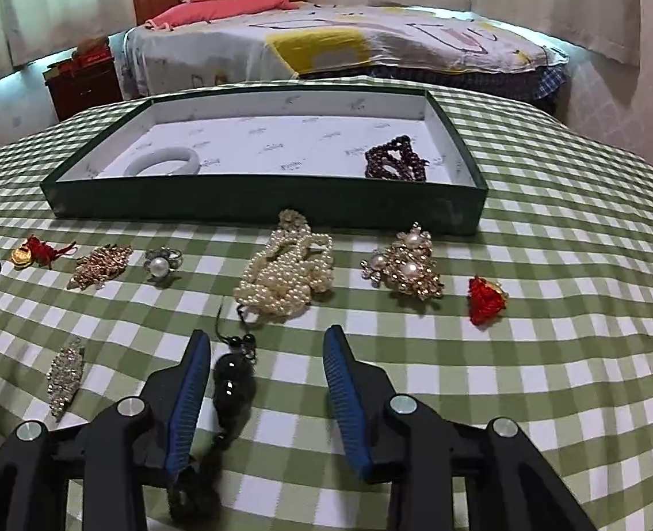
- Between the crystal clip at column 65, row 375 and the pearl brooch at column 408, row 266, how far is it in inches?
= 6.9
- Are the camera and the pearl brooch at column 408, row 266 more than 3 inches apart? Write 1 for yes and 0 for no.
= 1
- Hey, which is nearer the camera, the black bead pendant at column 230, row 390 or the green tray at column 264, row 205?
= black bead pendant
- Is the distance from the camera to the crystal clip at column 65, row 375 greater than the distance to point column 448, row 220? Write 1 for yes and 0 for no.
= 0
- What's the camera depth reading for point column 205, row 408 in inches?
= 5.2
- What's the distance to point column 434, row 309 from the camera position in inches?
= 6.7
